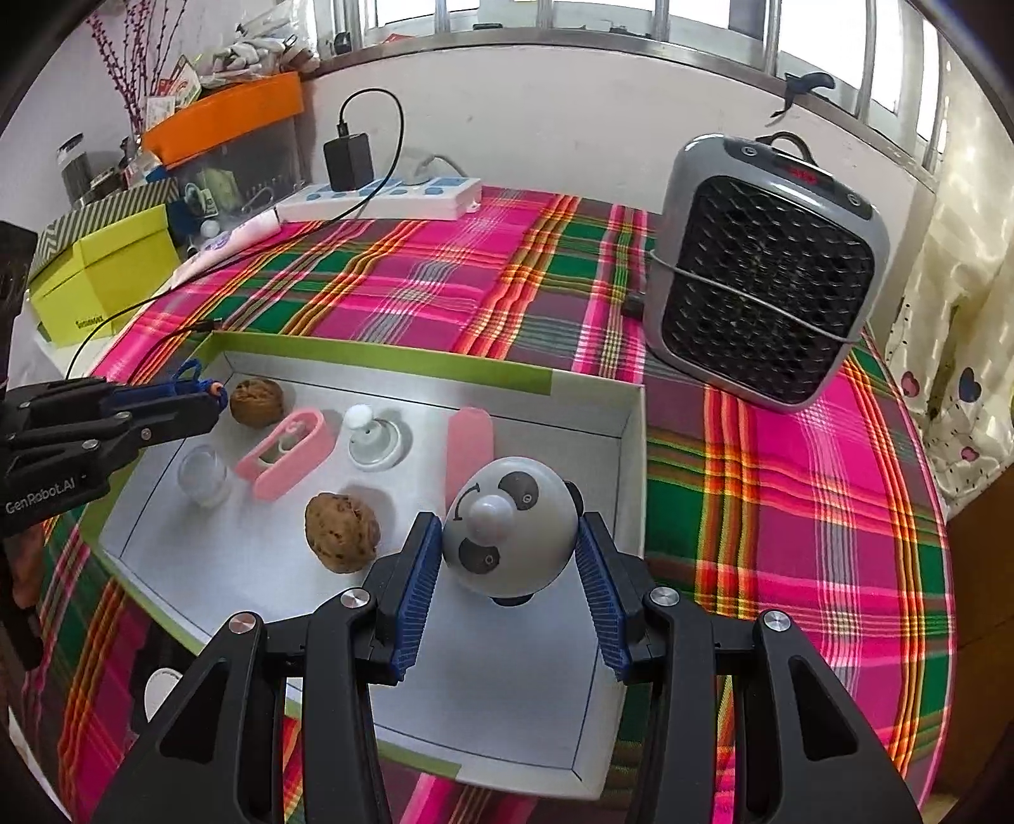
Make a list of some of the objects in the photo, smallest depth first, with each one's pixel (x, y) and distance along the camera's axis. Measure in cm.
white shallow box: [524, 699], 10.8 cm
gray space heater: [765, 271], 13.5 cm
clear plastic cup: [203, 476], 14.1 cm
white shallow box: [448, 198], 32.3 cm
black power adapter: [348, 161], 33.1 cm
white tube: [265, 224], 33.8 cm
clear plastic storage box: [240, 178], 37.6 cm

